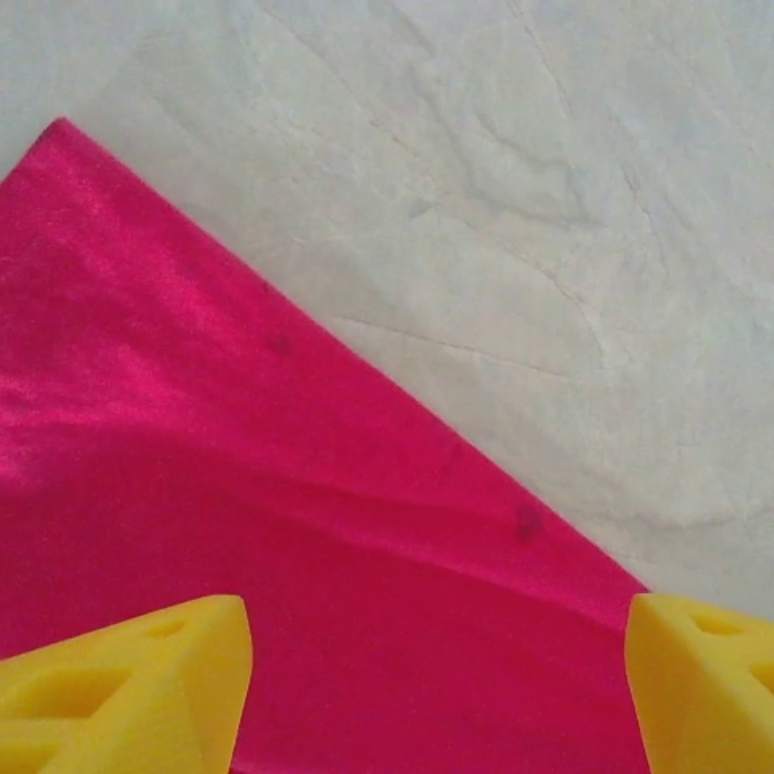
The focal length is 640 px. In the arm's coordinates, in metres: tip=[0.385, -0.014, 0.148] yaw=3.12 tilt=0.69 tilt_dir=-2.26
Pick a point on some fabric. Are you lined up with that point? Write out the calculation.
Fabric: pixel (153, 439)
Spot straight below the gripper: (258, 523)
Error right in the picture ≈ -0.031 m
Error up in the picture ≈ 0.027 m
Picture right, in the arm's axes = (cos(yaw), sin(yaw)) = (cos(3.12), sin(3.12)) = (-1.000, 0.022)
Picture up, in the arm's axes = (-sin(yaw), cos(yaw)) = (-0.022, -1.000)
Move = error right · picture right + error up · picture up = -0.031 · (-1.000, 0.022) + 0.027 · (-0.022, -1.000) = (0.030, -0.028) m
Target = tip + move = (0.385, -0.014) + (0.030, -0.028) = (0.415, -0.042) m
Distance to move = √(0.030² + (-0.028)²) = 0.041 m
Lined up (within 0.02 m)? 0.041 ≥ 0.02, so no
